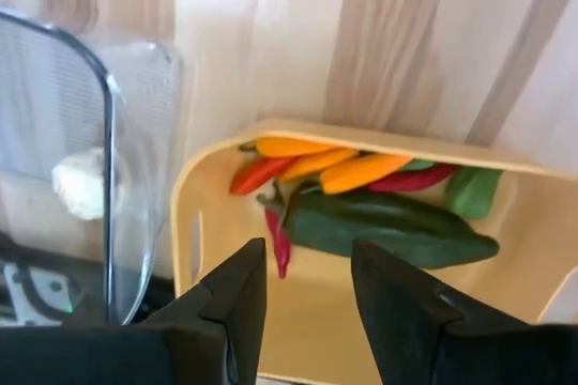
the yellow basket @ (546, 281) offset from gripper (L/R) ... right by 14 cm
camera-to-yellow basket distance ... 19 cm
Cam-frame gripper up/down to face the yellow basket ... down
